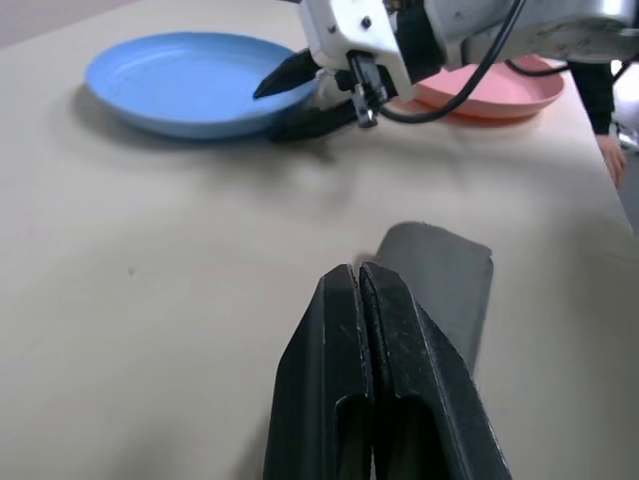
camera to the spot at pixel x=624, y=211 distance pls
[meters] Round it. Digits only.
0.28
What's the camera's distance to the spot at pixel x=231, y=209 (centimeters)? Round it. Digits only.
24
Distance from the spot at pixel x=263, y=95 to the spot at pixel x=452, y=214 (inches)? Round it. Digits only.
7
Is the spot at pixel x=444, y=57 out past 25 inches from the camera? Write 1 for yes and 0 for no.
0
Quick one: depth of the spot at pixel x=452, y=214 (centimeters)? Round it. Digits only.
26
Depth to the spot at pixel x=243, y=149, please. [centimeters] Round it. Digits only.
30
